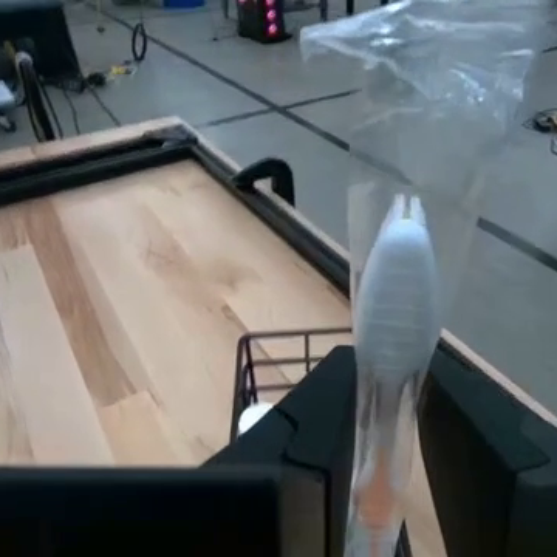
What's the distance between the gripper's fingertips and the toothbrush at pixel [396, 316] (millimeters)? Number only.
27
